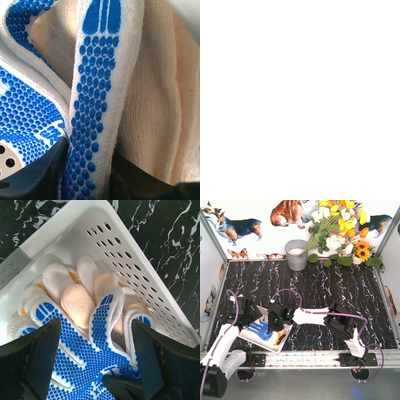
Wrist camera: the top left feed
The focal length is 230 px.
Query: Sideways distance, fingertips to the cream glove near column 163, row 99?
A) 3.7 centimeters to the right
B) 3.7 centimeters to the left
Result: A
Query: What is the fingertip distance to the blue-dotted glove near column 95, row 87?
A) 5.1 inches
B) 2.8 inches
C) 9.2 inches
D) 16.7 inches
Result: B
